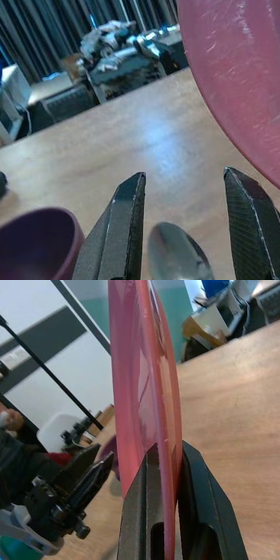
Identify the one closer to the camera: the silver spoon located at (178, 271) or the point at (231, 97). The point at (231, 97)
For the point at (51, 149) and the point at (262, 208), how much farther from the camera is the first? No need to be exact. Roughly 44 centimeters
How much distance separates the camera from the point at (131, 129)? No need to be exact. Roughly 47 centimeters
Which object lies further away from the lens, the point at (147, 148) or the point at (55, 132)? The point at (55, 132)
How far back from the lens is the point at (124, 276)? No need to be exact. Roughly 7 centimeters
